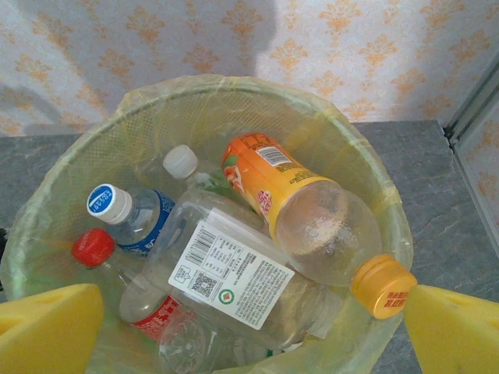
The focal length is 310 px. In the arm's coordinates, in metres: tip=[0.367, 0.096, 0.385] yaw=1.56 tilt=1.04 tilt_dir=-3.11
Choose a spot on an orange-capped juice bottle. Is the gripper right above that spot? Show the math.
Orange-capped juice bottle: pixel (324, 227)
Where the gripper would land: (270, 351)
Error right in the image ≈ 0.039 m
Error up in the image ≈ 0.061 m
Image right, in the arm's axes = (cos(yaw), sin(yaw)) = (cos(1.56), sin(1.56)) = (0.011, 1.000)
Image up, in the arm's axes = (-sin(yaw), cos(yaw)) = (-1.000, 0.011)
Move = error right * image right + error up * image up = 0.039 * (0.011, 1.000) + 0.061 * (-1.000, 0.011) = (-0.061, 0.040) m
New position = tip + move = (0.367, 0.096) + (-0.061, 0.040) = (0.306, 0.136) m
Distance to move = sqrt((-0.061)^2 + 0.040^2) = 0.073 m
Lined up (within 0.02 m)? 0.073 >= 0.02, so no
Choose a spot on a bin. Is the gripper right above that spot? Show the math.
Bin: pixel (199, 111)
Where the gripper would land: (270, 351)
Error right in the image ≈ -0.058 m
Error up in the image ≈ 0.196 m
Image right, in the arm's axes = (cos(yaw), sin(yaw)) = (cos(1.56), sin(1.56)) = (0.011, 1.000)
Image up, in the arm's axes = (-sin(yaw), cos(yaw)) = (-1.000, 0.011)
Move = error right * image right + error up * image up = -0.058 * (0.011, 1.000) + 0.196 * (-1.000, 0.011) = (-0.197, -0.056) m
New position = tip + move = (0.367, 0.096) + (-0.197, -0.056) = (0.170, 0.040) m
Distance to move = sqrt((-0.197)^2 + (-0.056)^2) = 0.205 m
Lined up (within 0.02 m)? 0.205 >= 0.02, so no
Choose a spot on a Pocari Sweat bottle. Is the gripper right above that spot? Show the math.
Pocari Sweat bottle: pixel (136, 213)
Where the gripper would land: (270, 351)
Error right in the image ≈ -0.117 m
Error up in the image ≈ 0.108 m
Image right, in the arm's axes = (cos(yaw), sin(yaw)) = (cos(1.56), sin(1.56)) = (0.011, 1.000)
Image up, in the arm's axes = (-sin(yaw), cos(yaw)) = (-1.000, 0.011)
Move = error right * image right + error up * image up = -0.117 * (0.011, 1.000) + 0.108 * (-1.000, 0.011) = (-0.109, -0.116) m
New position = tip + move = (0.367, 0.096) + (-0.109, -0.116) = (0.258, -0.020) m
Distance to move = sqrt((-0.109)^2 + (-0.116)^2) = 0.159 m
Lined up (within 0.02 m)? 0.159 >= 0.02, so no
